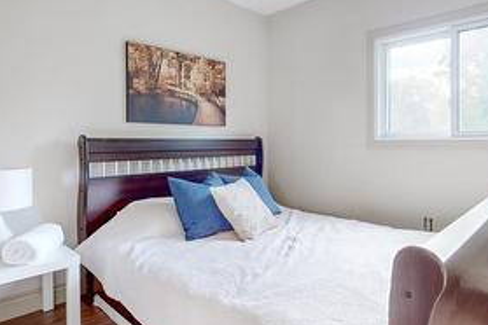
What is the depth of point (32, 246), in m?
1.764
